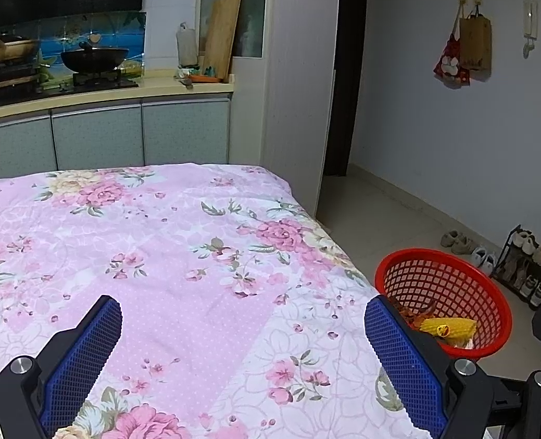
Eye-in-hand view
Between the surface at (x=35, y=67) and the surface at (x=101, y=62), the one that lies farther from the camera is the surface at (x=101, y=62).
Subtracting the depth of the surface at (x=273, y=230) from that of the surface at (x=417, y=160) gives 1685 mm.
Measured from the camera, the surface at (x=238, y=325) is 277 mm away.
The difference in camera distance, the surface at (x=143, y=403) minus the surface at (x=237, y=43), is -995 mm.
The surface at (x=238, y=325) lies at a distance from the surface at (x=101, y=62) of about 1321 mm.
